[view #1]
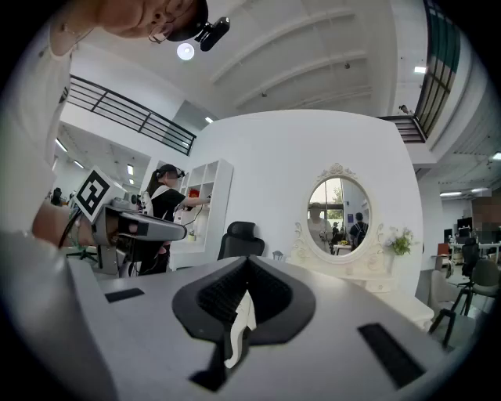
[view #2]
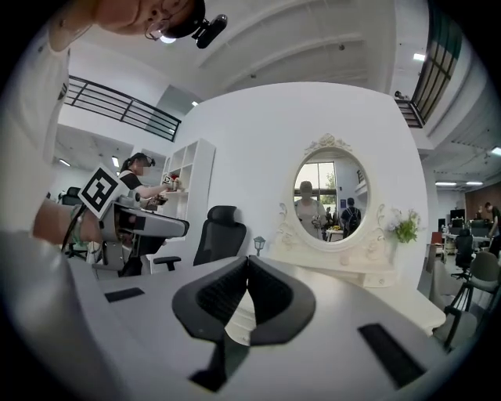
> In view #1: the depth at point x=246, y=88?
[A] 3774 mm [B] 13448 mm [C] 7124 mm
A
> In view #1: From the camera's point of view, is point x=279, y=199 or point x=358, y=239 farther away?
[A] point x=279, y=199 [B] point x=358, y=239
A
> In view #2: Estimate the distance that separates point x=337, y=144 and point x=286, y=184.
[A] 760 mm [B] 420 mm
B
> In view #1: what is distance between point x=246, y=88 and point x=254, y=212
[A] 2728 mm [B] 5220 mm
B
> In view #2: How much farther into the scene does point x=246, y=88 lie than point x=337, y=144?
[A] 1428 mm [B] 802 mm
B
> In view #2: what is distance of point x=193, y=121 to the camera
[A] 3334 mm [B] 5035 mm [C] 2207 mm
C
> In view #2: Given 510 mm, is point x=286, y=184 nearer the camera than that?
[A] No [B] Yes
A
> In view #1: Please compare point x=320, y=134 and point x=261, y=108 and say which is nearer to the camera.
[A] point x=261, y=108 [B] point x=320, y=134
B
